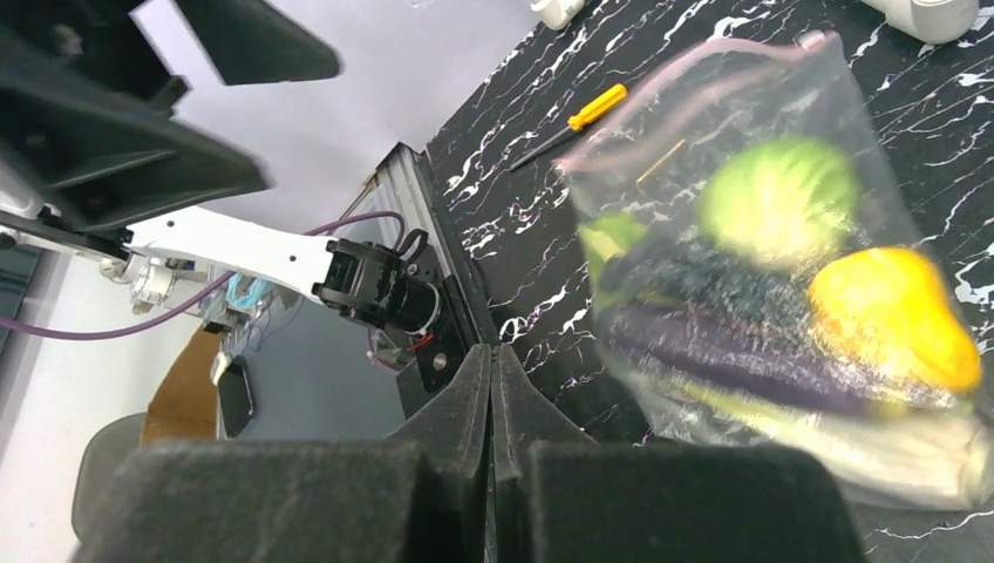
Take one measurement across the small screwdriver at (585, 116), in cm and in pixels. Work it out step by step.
Actual size ≈ 15.9 cm
Endpoints: (513, 170), (625, 87)
Apparent size = √((625 - 513)² + (170 - 87)²) = 139 px
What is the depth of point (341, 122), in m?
0.753
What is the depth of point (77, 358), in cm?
210.5
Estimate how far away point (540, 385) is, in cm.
48.5
